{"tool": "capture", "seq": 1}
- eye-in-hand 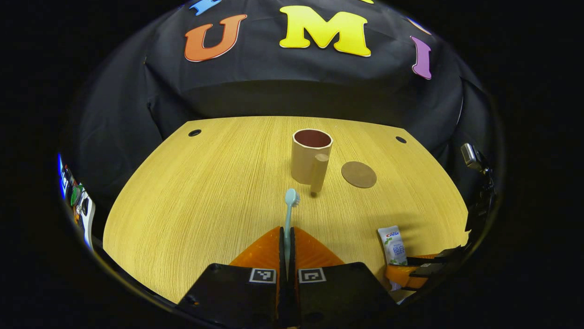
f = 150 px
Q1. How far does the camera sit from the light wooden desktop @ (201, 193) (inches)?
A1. 10.1

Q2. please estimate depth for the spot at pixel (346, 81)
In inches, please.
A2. 17.2

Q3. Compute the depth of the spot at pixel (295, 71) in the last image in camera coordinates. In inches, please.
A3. 16.6

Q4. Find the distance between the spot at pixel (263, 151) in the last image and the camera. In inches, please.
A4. 14.7

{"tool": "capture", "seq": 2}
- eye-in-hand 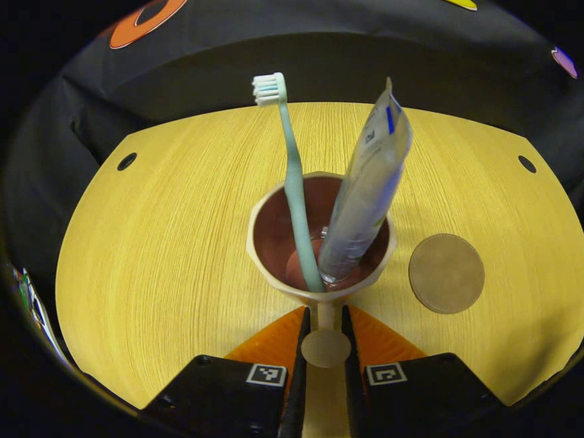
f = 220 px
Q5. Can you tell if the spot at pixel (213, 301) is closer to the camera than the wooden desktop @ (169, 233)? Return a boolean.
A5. True

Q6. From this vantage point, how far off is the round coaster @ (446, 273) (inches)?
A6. 7.6

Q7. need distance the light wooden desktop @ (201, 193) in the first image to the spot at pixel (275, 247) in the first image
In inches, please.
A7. 9.0

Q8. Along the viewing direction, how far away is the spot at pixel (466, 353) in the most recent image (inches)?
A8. 5.3

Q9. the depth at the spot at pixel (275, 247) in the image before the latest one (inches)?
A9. 4.0

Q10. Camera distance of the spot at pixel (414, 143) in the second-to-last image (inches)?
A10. 18.4

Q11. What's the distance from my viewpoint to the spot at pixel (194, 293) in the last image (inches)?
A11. 8.8

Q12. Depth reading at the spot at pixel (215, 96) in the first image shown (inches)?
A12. 18.5

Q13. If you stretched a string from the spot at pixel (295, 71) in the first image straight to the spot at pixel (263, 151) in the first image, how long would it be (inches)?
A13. 13.4

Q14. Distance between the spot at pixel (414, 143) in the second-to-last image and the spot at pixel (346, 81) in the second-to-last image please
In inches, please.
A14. 15.7

